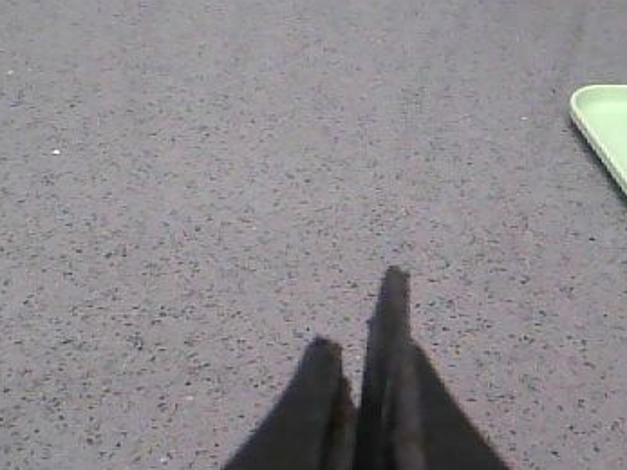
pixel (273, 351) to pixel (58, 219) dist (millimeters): 137
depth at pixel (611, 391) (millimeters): 354
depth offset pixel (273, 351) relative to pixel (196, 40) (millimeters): -248
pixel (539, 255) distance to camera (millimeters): 427
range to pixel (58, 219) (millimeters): 434
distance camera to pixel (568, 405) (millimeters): 347
